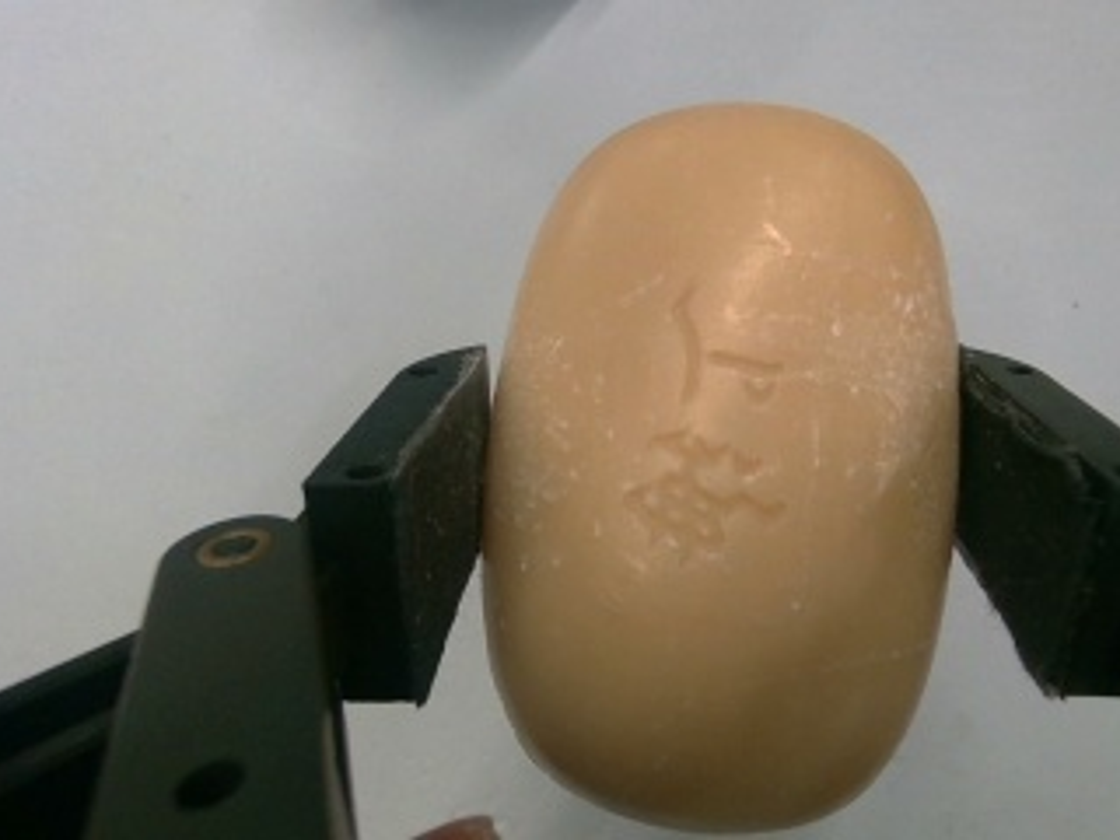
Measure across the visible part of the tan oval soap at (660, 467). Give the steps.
Real span ≈ 5.4 cm
Opposite edges: (491, 467), (953, 467)
Apparent span = 953 - 491 = 462 px
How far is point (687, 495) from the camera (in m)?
0.078
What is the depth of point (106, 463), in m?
0.200
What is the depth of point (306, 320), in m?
0.207
